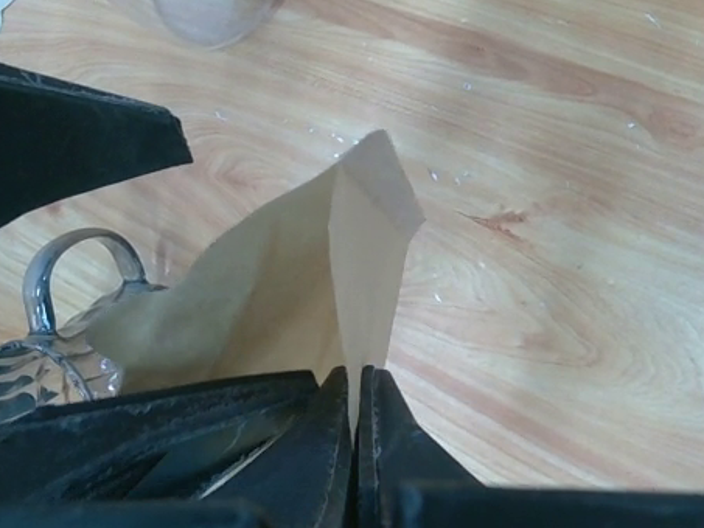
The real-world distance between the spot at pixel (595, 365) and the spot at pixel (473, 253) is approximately 7.0 centimetres.
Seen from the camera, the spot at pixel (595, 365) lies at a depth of 27.6 centimetres.
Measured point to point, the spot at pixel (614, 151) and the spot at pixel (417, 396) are 13.7 centimetres apart.
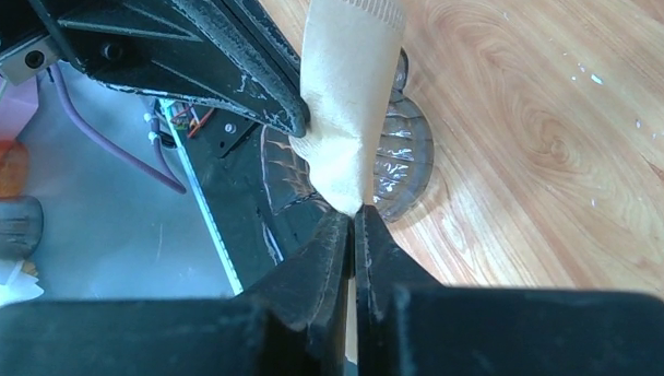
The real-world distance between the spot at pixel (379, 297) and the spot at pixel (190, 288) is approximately 44.5 centimetres.
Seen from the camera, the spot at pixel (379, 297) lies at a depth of 7.7 centimetres.
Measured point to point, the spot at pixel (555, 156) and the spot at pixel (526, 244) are 6.0 centimetres apart.
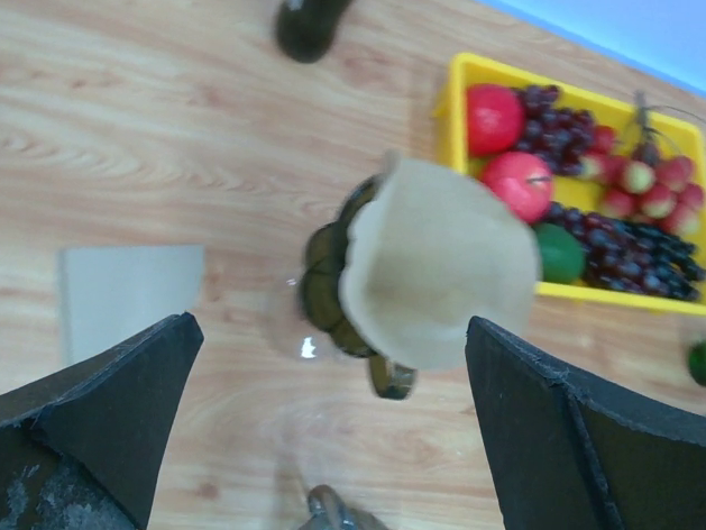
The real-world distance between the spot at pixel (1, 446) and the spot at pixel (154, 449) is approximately 5.9 centimetres.
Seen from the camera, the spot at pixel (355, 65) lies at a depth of 52.9 centimetres.
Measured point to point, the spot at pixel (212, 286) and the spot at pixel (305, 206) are 12.0 centimetres apart.
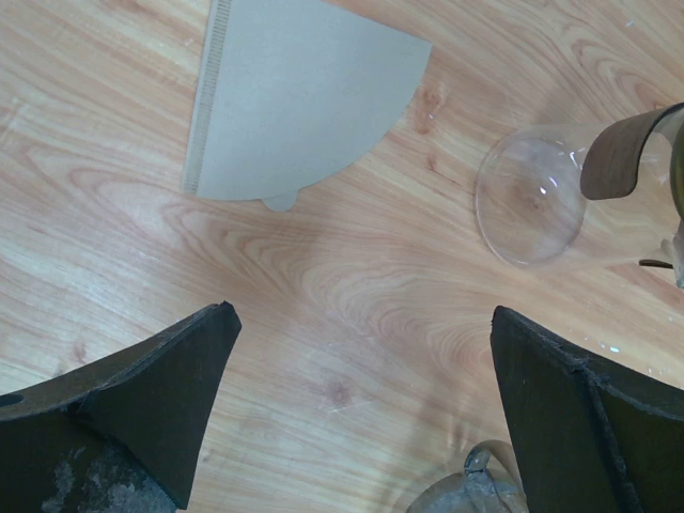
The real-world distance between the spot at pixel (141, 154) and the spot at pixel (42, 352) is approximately 10.4 centimetres.
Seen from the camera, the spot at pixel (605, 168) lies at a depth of 18.9 centimetres.
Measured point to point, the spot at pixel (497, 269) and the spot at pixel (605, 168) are 10.5 centimetres apart.
